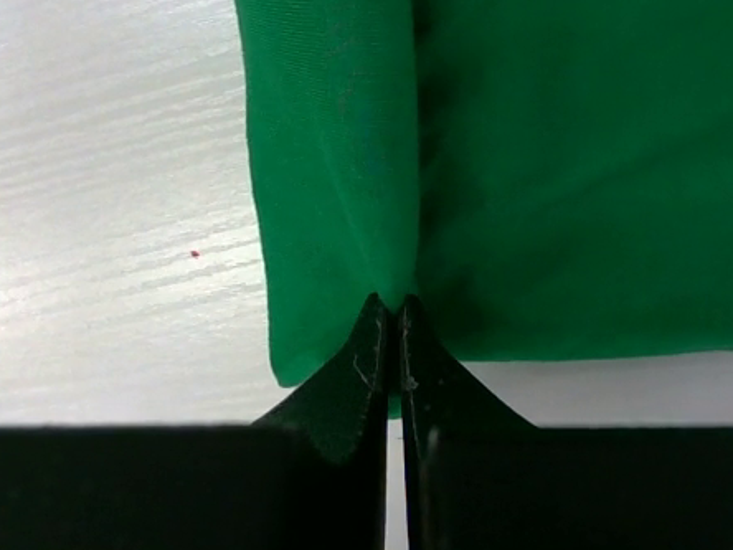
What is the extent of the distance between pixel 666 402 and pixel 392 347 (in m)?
0.099

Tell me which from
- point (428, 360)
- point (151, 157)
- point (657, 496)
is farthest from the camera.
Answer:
point (151, 157)

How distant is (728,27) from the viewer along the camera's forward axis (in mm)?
144

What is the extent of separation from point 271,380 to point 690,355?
0.388 ft

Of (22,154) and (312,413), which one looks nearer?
(312,413)

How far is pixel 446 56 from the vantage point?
0.514 feet

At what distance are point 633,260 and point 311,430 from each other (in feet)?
0.362

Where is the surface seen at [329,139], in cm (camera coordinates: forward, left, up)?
(14.6, 0.8, 3.1)

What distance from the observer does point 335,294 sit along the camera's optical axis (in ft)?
0.557

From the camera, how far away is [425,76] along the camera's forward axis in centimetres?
15.9

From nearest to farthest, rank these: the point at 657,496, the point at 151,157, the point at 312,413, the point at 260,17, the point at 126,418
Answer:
the point at 657,496 < the point at 312,413 < the point at 260,17 < the point at 151,157 < the point at 126,418

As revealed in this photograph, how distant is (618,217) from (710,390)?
0.059 metres

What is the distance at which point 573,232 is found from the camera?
16.1 cm

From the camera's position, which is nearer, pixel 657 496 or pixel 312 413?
pixel 657 496

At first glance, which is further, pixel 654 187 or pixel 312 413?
pixel 654 187

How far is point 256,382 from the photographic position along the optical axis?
194mm

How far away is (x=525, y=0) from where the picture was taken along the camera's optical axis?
0.150 meters

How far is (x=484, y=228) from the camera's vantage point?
0.163m

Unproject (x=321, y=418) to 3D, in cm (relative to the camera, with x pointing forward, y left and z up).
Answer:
(8.6, 0.6, -1.9)

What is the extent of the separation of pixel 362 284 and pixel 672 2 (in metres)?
0.101

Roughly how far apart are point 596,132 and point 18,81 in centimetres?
15.6

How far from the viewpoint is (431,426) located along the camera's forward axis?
8.1cm

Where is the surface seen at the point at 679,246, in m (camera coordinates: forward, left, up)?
(0.158, -0.079, 0.007)
